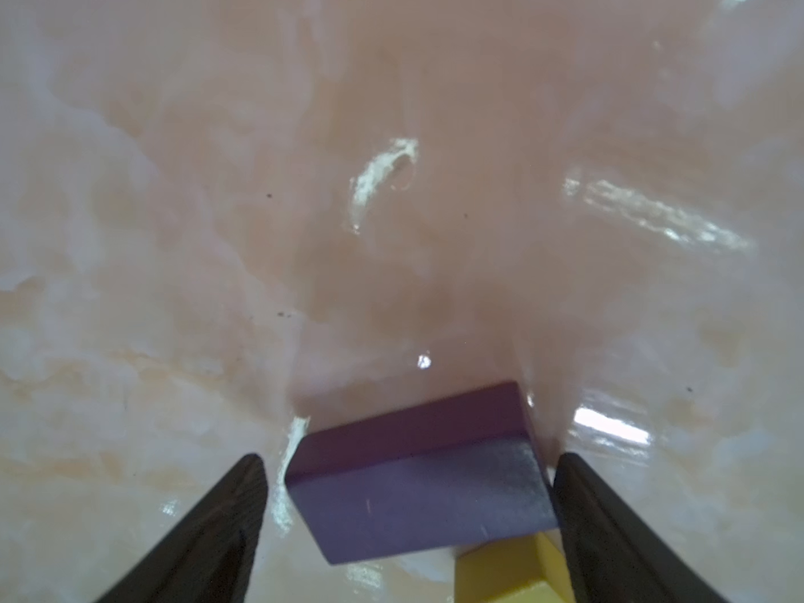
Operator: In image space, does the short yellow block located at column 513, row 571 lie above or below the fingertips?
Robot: below
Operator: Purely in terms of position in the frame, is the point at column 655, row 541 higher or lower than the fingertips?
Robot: lower
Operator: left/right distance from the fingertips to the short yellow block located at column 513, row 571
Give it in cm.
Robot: right by 2.6 cm
